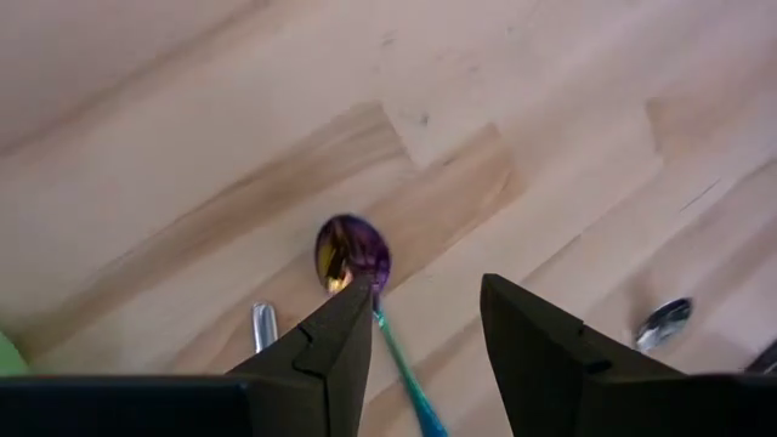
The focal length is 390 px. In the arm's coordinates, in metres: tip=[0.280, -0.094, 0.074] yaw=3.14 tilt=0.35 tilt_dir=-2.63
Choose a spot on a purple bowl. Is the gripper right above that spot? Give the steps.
Purple bowl: at (352, 253)
Where the gripper would land: (367, 239)
Offset right in the picture ≈ -0.007 m
Offset up in the picture ≈ -0.005 m
Picture right, in the arm's axes = (cos(yaw), sin(yaw)) = (cos(3.14), sin(3.14)) = (-1.000, 0.002)
Picture up, in the arm's axes = (-sin(yaw), cos(yaw)) = (-0.002, -1.000)
Move = offset right * picture right + offset up * picture up = -0.007 * (-1.000, 0.002) + (-0.005) * (-0.002, -1.000) = (0.007, 0.005) m
New position = tip + move = (0.280, -0.094) + (0.007, 0.005) = (0.287, -0.089) m
Distance to move = sqrt(0.007^2 + 0.005^2) = 0.009 m
Lined up (within 0.02 m)? 0.009 < 0.02, so yes
